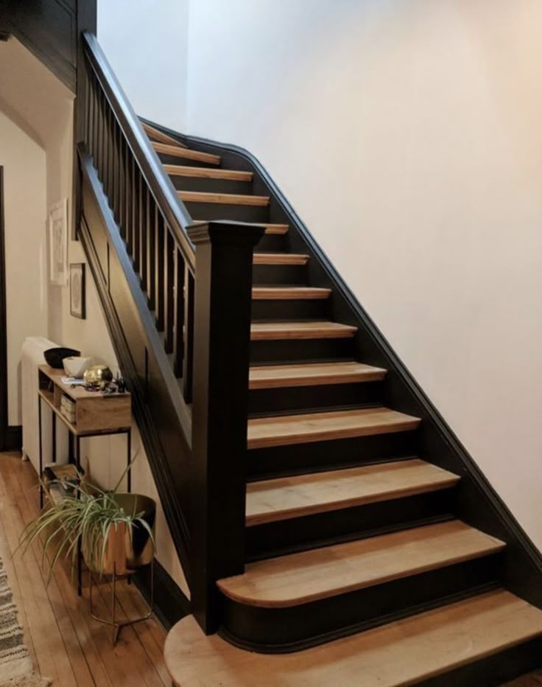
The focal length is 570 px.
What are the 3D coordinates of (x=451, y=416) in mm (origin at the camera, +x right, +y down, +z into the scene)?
(813, 326, 2557)

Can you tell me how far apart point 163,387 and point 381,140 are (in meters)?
1.69

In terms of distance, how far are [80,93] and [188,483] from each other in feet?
7.90

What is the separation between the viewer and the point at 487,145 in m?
2.32

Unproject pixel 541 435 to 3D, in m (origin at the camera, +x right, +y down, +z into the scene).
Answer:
(1.03, 0.35, 2.15)

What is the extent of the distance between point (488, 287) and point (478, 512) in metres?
0.95

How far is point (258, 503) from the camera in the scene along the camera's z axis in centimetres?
214

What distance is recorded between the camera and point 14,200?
4.28 m

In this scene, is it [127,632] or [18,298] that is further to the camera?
[18,298]

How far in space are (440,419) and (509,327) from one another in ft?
1.88

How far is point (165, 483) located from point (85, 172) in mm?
1904

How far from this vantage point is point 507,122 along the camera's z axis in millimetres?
2219

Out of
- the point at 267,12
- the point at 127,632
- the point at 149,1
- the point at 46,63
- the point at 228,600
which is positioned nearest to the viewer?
the point at 228,600

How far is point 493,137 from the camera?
7.52 feet

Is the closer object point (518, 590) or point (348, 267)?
point (518, 590)

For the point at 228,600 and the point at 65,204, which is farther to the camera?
the point at 65,204

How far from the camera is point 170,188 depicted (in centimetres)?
223

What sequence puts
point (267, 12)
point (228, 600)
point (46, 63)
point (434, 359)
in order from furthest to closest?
1. point (267, 12)
2. point (46, 63)
3. point (434, 359)
4. point (228, 600)

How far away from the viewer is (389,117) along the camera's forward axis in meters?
2.85

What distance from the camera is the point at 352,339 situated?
3121 millimetres

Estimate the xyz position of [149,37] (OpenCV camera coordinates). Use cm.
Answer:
(-98, -245, 456)

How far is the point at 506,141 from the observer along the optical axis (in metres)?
2.23

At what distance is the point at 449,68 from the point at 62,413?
7.81 ft
